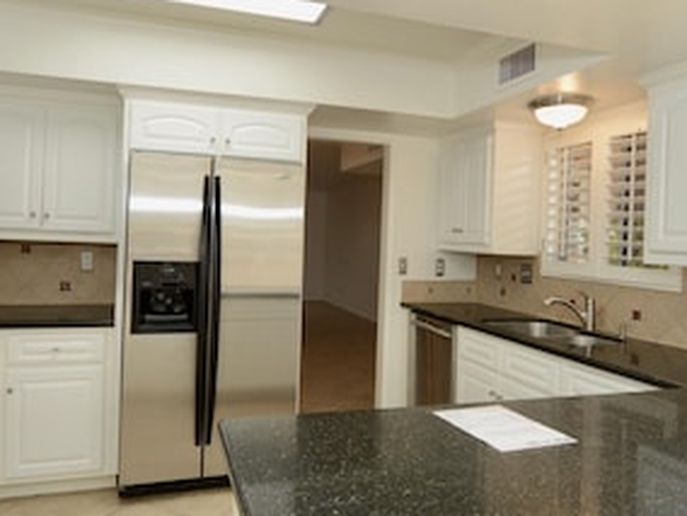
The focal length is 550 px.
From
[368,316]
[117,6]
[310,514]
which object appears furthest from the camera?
[368,316]

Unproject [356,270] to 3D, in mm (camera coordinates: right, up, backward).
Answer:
(190, -181, -9399)

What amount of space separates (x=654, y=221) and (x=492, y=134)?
1242mm

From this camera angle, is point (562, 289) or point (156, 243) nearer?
point (156, 243)

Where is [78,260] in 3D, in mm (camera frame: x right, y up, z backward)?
(-1651, -6, -3331)

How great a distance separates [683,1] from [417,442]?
1.54 metres

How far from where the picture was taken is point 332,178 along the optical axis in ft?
31.1

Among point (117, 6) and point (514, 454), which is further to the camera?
point (117, 6)

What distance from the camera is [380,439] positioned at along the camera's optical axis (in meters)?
1.28

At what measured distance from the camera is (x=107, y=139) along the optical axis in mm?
3044

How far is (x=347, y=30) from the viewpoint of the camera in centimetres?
277

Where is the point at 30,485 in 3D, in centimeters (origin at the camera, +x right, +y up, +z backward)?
(-163, -117, -283)

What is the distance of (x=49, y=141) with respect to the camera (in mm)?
2958

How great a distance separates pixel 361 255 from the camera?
361 inches

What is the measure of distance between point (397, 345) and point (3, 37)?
9.59ft

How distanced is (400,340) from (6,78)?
2.84m

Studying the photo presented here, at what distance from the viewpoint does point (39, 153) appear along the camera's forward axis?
2943mm

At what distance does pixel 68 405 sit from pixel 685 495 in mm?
2752

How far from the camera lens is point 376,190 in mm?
8936

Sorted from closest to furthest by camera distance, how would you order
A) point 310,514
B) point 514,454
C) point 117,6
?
point 310,514, point 514,454, point 117,6

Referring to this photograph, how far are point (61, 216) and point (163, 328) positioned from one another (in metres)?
0.88

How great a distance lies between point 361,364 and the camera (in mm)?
5820
